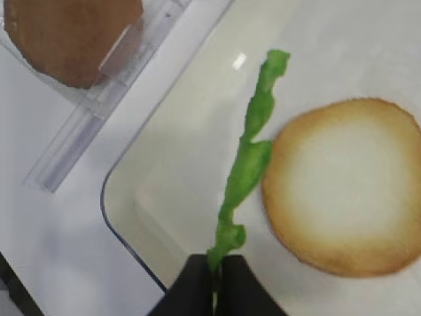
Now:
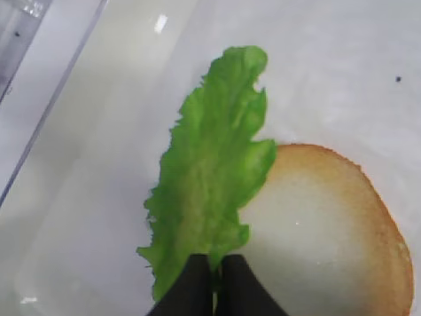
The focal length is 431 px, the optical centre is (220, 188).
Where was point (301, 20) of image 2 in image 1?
[384, 15]
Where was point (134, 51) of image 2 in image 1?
[253, 31]
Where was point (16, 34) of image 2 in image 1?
[167, 15]
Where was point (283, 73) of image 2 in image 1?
[364, 52]
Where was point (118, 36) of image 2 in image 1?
[244, 19]
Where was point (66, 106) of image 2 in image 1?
[199, 63]
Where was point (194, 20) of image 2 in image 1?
[302, 12]
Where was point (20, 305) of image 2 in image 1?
[137, 210]
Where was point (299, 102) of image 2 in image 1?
[374, 74]
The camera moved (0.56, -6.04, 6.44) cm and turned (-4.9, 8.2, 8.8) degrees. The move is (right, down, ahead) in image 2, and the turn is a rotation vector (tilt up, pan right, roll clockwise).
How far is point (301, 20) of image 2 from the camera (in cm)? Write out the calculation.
In image 1: (384, 15)
Lens distortion: small
With the camera's turn undone = (384, 15) rotated by (4.9, -8.2, -8.8) degrees = (291, -40)
Parallax in y = -40 - 20 = -60 px
Pixels from centre = -40 - 188 = -228 px
Depth = (focal length * move down - pixels from centre * move ahead) / parallax = (431 * (-6.04) - (-228) * 6.44) / (-60) = (-2603.24 - (-1468.32)) / (-60) = -1134.92 / (-60) = 18.9 cm
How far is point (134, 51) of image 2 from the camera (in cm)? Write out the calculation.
In image 1: (253, 31)
Lens distortion: small
With the camera's turn undone = (253, 31) rotated by (4.9, -8.2, -8.8) degrees = (163, -11)
Parallax in y = -11 - 51 = -62 px
Pixels from centre = -11 - 188 = -199 px
Depth = (focal length * move down - pixels from centre * move ahead) / parallax = (431 * (-6.04) - (-199) * 6.44) / (-62) = (-2603.24 - (-1281.56)) / (-62) = -1321.68 / (-62) = 21.3 cm
